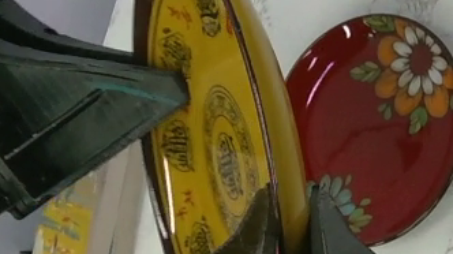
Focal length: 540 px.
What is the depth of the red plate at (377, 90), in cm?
37.3
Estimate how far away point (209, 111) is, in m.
0.196
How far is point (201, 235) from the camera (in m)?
0.218
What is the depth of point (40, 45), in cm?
23.3
